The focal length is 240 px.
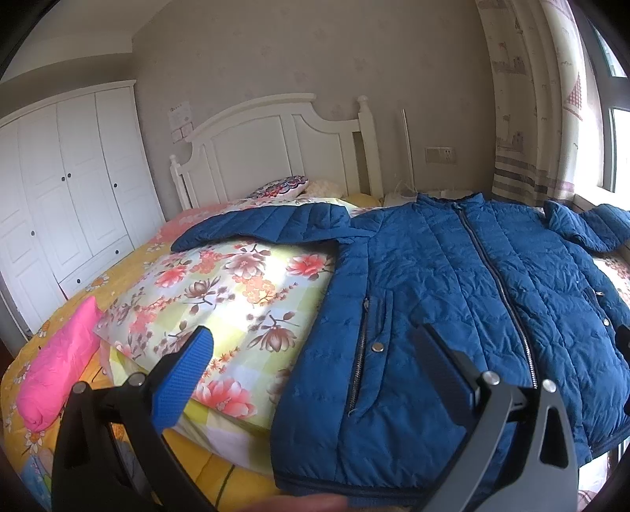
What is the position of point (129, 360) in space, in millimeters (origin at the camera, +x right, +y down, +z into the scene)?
(-309, 169, 292)

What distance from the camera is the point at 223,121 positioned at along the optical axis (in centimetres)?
131.9

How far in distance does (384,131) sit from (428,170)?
317 millimetres

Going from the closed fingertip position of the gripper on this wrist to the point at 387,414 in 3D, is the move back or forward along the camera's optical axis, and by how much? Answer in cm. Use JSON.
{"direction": "forward", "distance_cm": 3.8}

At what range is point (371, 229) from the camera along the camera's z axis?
494 millimetres

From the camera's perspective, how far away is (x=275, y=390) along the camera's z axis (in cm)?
23.5

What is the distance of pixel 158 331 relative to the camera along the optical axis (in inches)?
12.29

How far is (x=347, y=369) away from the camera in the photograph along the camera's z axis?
0.738ft

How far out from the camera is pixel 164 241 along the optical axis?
1.348 meters

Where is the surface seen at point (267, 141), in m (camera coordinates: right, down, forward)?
(-0.276, -0.709, 1.322)

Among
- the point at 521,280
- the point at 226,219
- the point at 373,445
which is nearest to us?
the point at 373,445

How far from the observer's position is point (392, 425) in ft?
0.519

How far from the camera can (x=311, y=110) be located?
1152 mm

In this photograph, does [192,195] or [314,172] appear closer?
[314,172]

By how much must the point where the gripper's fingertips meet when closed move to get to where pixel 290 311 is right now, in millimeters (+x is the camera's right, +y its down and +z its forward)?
(-33, 41, 217)

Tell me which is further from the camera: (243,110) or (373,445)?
(243,110)

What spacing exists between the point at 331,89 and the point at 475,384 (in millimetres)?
1411

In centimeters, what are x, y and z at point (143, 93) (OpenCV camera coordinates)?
(-155.3, -151.9, 139.8)

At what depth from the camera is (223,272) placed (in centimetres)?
40.8

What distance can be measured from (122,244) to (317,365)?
2.155m

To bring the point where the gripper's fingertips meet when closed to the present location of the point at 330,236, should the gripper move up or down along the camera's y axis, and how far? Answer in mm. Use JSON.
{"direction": "up", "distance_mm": 79}

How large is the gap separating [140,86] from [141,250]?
63.77 inches

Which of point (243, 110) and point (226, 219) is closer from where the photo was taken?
point (226, 219)

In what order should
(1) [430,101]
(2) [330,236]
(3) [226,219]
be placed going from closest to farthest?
(2) [330,236] < (3) [226,219] < (1) [430,101]

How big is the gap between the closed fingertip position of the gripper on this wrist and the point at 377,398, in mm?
120

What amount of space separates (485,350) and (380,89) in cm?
129.0

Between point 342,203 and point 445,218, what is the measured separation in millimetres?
316
